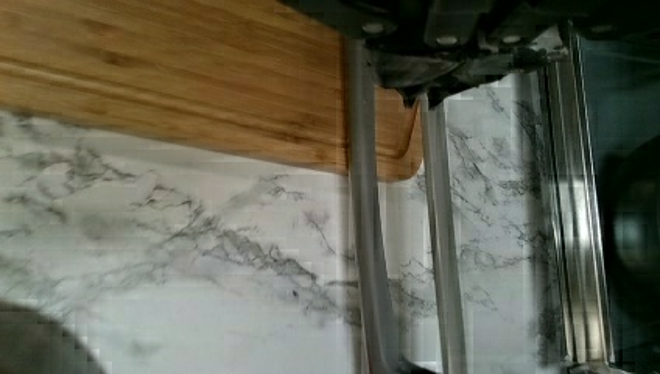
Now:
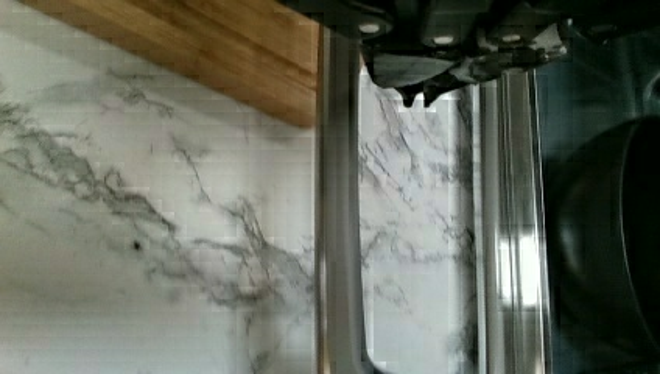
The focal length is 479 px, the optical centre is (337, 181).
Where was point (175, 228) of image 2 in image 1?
[315, 277]
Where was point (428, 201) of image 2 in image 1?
[502, 215]
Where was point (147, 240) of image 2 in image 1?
[300, 289]
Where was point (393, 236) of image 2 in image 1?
[475, 251]
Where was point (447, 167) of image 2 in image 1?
[517, 182]
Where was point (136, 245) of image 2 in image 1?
[294, 293]
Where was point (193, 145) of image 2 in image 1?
[318, 215]
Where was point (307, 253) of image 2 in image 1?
[406, 277]
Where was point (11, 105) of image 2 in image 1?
[210, 218]
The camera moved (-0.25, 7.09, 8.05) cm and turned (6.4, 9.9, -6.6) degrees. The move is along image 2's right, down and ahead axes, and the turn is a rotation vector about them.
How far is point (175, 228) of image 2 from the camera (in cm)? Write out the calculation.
Same point in image 1: (315, 277)
Lens distortion: small
Without the rotation = (315, 277) rotated by (-6.4, -9.9, 6.6) degrees = (214, 329)
Disparity in y = 329 - 228 = 101 px
Pixels from centre = 329 - 181 = 148 px
Depth = (focal length * move down - pixels from centre * move ahead) / disparity = (479 * 7.09 - 148 * 8.05) / 101 = (3396.11 - 1191.4) / 101 = 2204.71 / 101 = 21.8 cm
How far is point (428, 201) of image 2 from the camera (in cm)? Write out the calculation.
Same point in image 1: (502, 215)
Lens distortion: small
Without the rotation = (502, 215) rotated by (-6.4, -9.9, 6.6) degrees = (408, 281)
Disparity in y = 281 - 201 = 80 px
Pixels from centre = 281 - 181 = 100 px
Depth = (focal length * move down - pixels from centre * move ahead) / disparity = (479 * 7.09 - 100 * 8.05) / 80 = (3396.11 - 805) / 80 = 2591.11 / 80 = 32.4 cm
